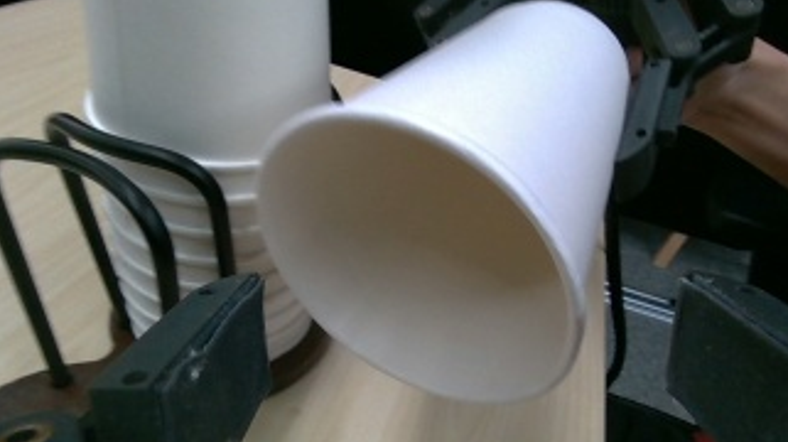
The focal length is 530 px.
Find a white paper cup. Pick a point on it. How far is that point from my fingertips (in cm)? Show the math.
Where the fingertips would meet: pixel (463, 303), depth ~ 11.4 cm
White paper cup: pixel (477, 148), depth ~ 9.4 cm
Forward = object depth - fingertip depth = 9.4 - 11.4 = -2.0 cm
Right of the fingertips ~ 0.1 cm
Down from the fingertips ~ -2.8 cm
Distance = sqrt(forward**2 + right**2 + down**2) = sqrt((-2.0)**2 + 0.1**2 + (-2.8)**2) = 3.4 cm
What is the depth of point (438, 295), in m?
0.151
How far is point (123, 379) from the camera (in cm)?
6.5
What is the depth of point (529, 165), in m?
0.099
